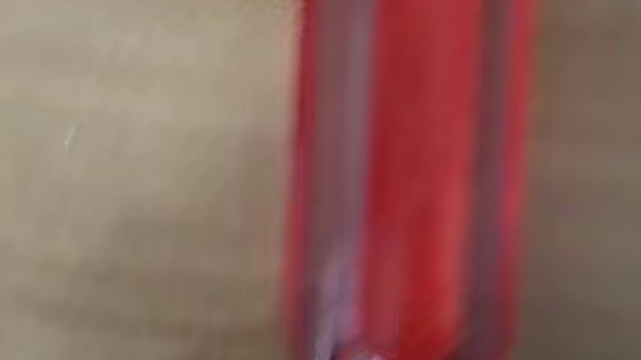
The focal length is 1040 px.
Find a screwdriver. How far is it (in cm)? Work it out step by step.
Position in the image: (405, 173)
Opposite edges: (284, 291), (516, 303)
Span in the image = √((516 − 284)² + (303 − 291)²) = 232 px
Physical span ≈ 2.3 cm
Depth = focal length × physical span / span in the image = 1040 × 2.3 / 232 = 10.3 cm
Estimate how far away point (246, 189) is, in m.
0.113
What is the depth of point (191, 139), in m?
0.114
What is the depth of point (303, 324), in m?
0.102
